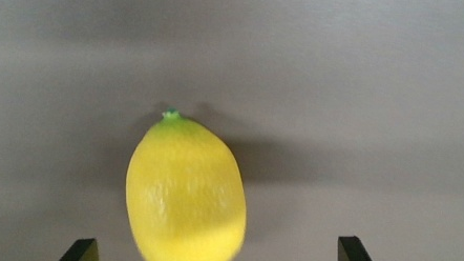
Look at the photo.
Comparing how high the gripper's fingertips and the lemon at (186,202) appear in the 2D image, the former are lower.
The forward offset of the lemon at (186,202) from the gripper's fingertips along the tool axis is 0.03 m.
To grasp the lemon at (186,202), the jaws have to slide left.
